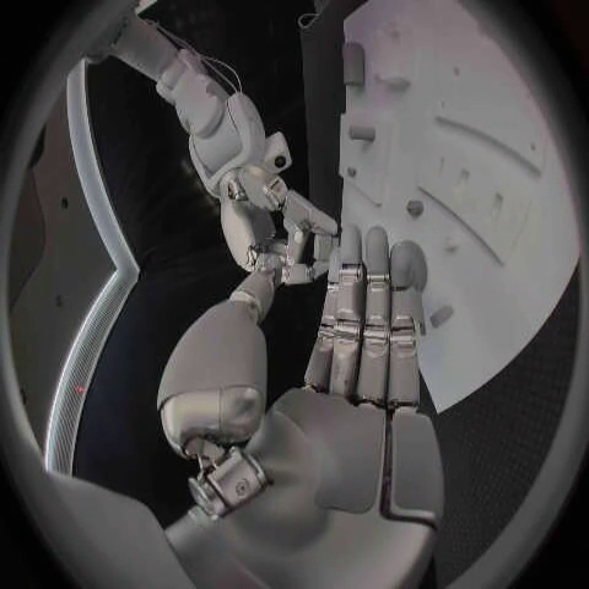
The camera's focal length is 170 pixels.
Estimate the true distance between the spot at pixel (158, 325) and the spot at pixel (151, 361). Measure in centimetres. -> 21.3 centimetres
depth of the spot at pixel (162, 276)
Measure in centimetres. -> 115.0 centimetres
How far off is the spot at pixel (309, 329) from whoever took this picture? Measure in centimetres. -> 74.7 centimetres
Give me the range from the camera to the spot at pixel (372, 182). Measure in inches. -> 8.6 inches
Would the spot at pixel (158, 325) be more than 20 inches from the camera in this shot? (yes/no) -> Yes
